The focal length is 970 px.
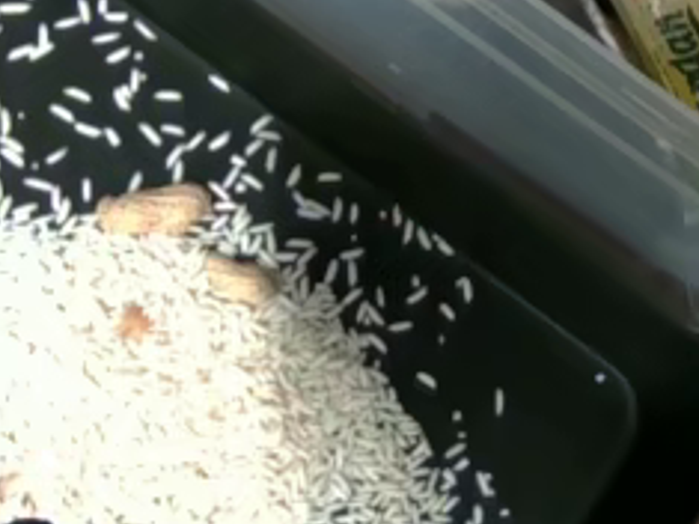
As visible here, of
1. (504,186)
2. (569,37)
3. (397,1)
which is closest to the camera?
(569,37)

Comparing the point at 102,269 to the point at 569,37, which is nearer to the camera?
the point at 569,37

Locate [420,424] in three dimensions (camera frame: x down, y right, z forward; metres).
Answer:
(0.044, 0.020, 0.263)

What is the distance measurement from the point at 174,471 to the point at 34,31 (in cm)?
11.9

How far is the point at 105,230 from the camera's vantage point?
0.850ft

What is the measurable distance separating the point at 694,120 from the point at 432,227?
10.1 centimetres

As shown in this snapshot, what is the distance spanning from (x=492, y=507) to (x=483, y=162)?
0.307 feet

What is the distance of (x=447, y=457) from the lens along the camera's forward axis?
10.33 inches

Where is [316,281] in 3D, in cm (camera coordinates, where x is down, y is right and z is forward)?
(0.5, -0.8, 26.4)

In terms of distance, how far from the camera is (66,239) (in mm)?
258

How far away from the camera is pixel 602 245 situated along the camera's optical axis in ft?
0.856

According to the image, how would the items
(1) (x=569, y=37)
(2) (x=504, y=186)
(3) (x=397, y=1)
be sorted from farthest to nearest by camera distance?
(2) (x=504, y=186)
(3) (x=397, y=1)
(1) (x=569, y=37)

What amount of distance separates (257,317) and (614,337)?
0.320 ft

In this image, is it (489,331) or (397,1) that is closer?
(397,1)

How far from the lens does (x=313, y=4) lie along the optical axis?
233 mm

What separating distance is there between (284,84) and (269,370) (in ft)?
0.247

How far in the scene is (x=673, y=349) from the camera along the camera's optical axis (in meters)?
0.253

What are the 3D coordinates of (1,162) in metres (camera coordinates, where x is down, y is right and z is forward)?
(-0.025, -0.086, 0.259)

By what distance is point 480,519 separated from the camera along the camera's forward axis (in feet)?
0.857

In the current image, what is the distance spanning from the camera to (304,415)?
259mm

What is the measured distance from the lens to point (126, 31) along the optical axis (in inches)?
10.51

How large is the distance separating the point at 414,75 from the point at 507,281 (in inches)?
2.64

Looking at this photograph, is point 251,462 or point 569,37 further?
point 251,462
